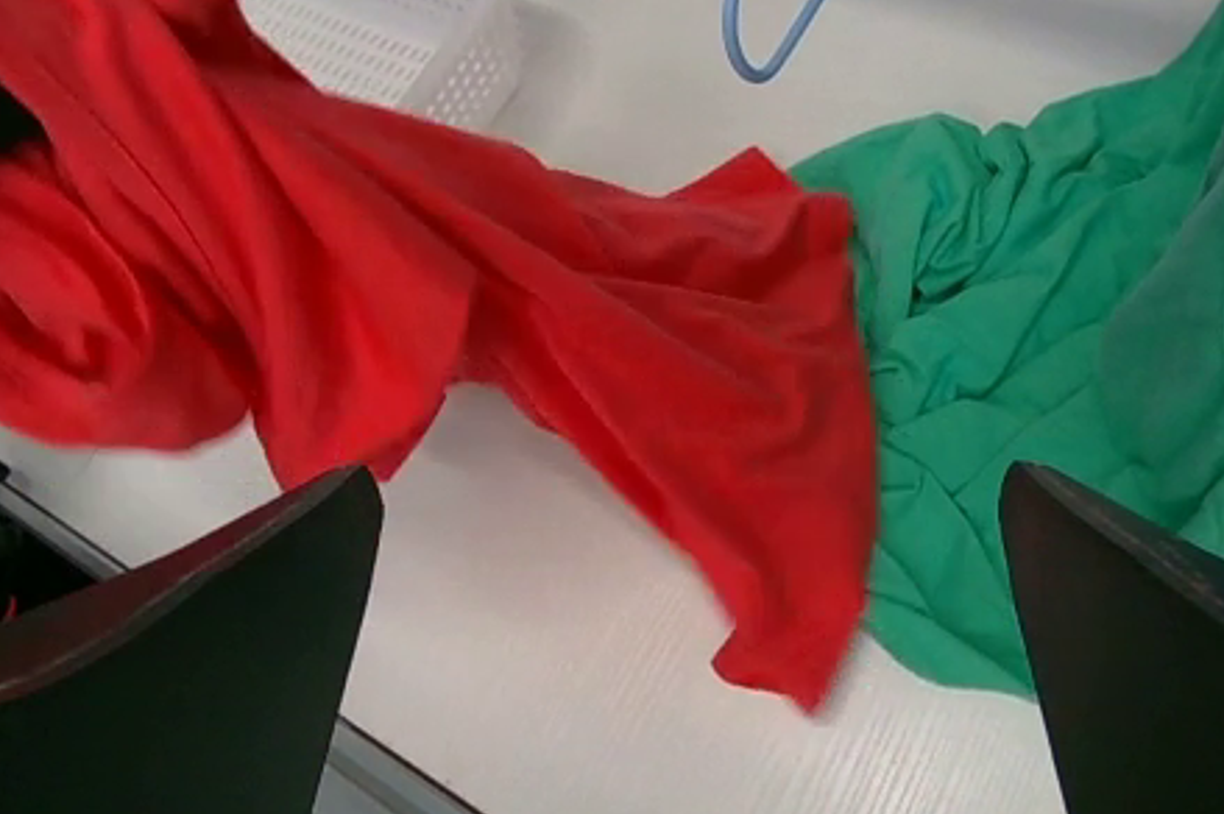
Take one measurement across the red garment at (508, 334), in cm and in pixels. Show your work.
Actual size ~ 34.6 cm
Opposite edges: (9, 159), (874, 462)
Size in pixels = sqrt((874 - 9)**2 + (462 - 159)**2) = 917 px
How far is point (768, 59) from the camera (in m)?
0.658
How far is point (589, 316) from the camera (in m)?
0.369
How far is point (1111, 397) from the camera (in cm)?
42.3
